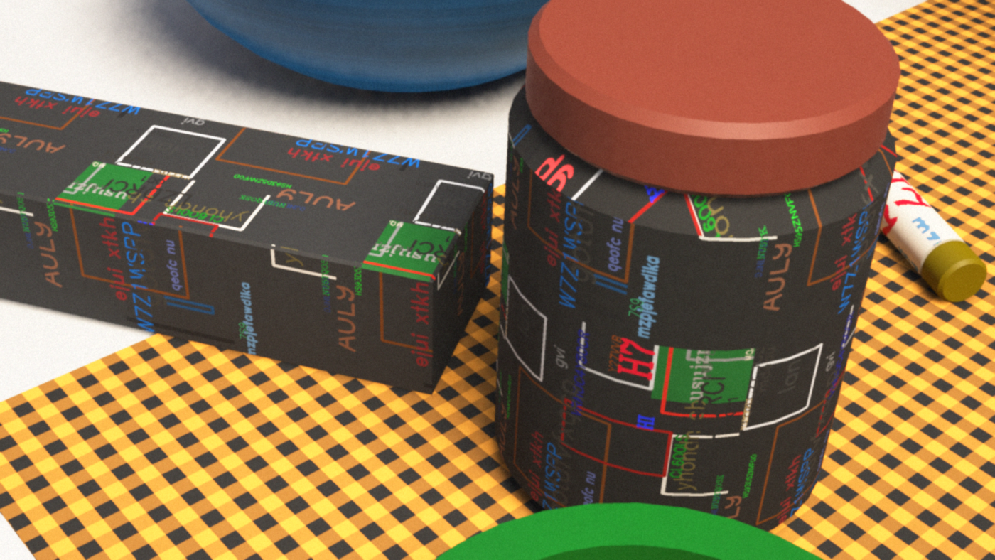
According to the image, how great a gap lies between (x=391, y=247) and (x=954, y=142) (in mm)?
212

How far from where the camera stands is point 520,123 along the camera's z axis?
26.2cm

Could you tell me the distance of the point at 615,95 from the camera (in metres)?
0.235

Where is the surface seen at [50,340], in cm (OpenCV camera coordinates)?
(-11.3, 1.5, 34.3)

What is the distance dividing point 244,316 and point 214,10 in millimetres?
121

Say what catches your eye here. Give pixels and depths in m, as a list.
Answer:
- jar [688, 248]: 0.239 m

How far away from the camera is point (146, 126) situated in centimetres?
35.8

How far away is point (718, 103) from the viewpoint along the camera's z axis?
9.22 inches

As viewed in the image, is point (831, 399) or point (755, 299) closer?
point (755, 299)

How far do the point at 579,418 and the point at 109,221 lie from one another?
5.11 inches

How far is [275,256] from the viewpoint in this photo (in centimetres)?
31.8

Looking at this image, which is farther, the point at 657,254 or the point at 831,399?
the point at 831,399

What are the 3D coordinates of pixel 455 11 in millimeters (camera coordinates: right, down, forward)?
(-12, -76, 385)

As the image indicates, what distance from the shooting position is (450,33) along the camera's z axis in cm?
39.2

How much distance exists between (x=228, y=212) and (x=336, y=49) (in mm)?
90

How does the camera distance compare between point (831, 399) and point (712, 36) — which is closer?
point (712, 36)

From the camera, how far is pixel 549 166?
25.0cm

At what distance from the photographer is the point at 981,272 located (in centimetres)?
36.2
